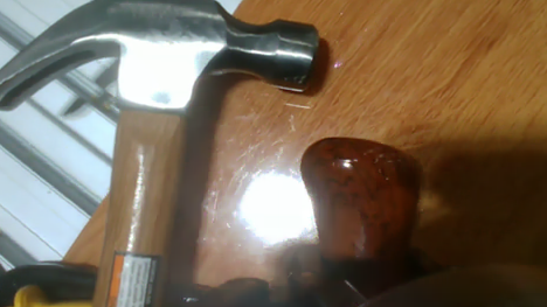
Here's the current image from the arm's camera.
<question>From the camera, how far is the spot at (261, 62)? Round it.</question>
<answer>approx. 0.22 metres</answer>
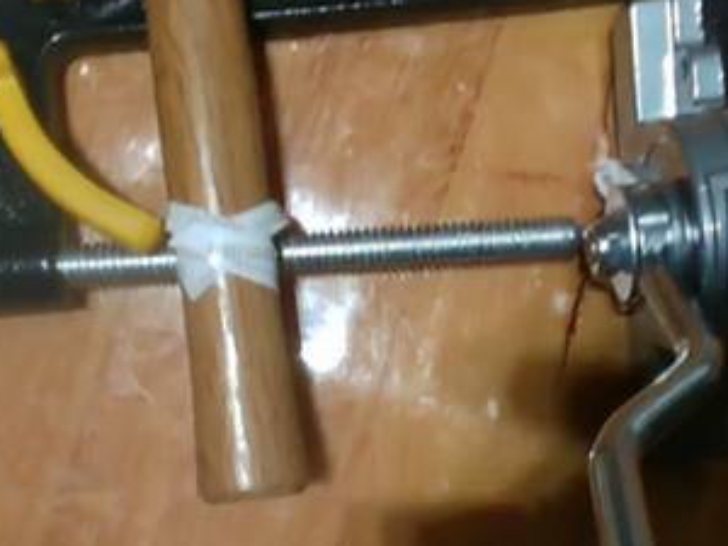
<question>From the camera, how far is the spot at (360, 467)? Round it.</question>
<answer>approx. 0.39 metres</answer>
